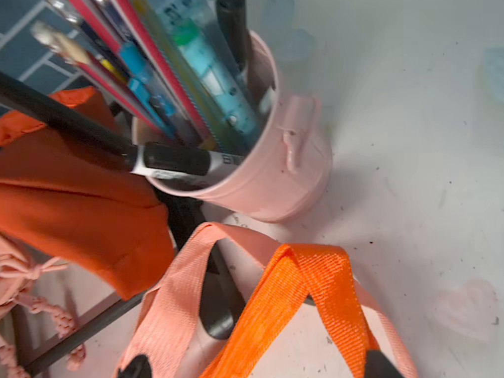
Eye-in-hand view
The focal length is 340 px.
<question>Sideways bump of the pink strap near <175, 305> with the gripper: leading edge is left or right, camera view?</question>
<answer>left</answer>
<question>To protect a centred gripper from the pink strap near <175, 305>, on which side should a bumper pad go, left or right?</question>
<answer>left</answer>
